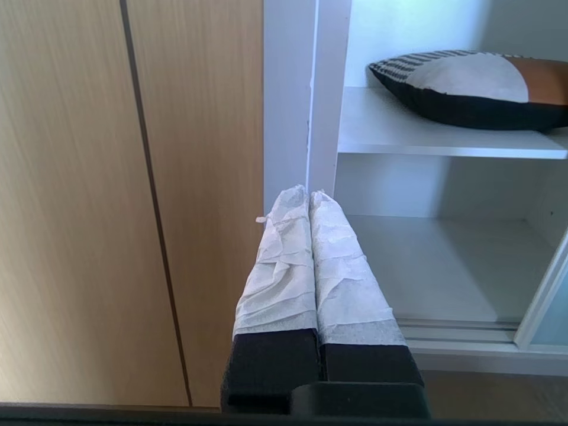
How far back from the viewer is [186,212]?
26.19 inches

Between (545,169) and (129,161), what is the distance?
1.247 m

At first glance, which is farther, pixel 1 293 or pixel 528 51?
pixel 528 51

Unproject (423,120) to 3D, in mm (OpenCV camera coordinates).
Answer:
(318, -210, 891)

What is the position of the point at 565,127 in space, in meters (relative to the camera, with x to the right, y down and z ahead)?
(0.617, -0.188, 0.863)

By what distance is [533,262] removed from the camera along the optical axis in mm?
1155

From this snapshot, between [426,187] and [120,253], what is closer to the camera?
[120,253]

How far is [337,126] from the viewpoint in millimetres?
691

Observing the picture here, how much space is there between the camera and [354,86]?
1.125 metres

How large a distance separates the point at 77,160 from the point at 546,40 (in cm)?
121.8

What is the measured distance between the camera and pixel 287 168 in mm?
731

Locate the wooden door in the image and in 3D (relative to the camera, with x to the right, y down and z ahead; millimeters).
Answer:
(65, 177), at (-376, -62, 642)

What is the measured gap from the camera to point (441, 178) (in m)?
1.263

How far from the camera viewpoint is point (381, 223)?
1.277 metres

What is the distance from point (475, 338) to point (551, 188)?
23.39 inches

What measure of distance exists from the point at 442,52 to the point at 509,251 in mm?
627

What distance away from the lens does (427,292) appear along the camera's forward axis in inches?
40.56

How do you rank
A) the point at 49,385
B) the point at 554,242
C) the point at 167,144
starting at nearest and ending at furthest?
the point at 167,144 → the point at 49,385 → the point at 554,242
